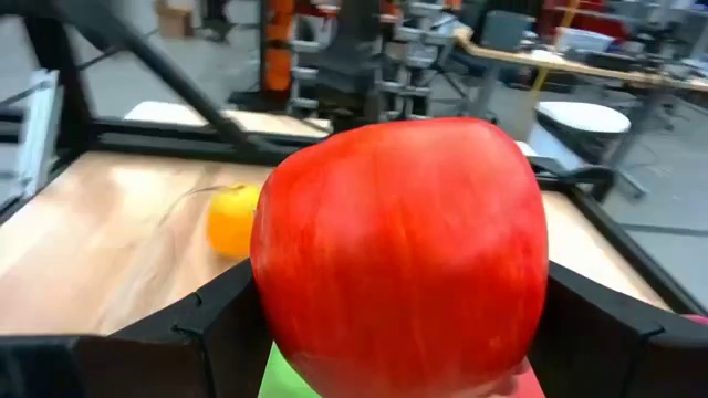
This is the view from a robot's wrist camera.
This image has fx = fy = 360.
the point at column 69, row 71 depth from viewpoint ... 17 inches
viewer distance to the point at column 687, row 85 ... 79 inches
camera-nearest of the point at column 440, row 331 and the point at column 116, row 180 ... the point at column 440, row 331
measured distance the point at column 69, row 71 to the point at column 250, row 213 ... 12 inches
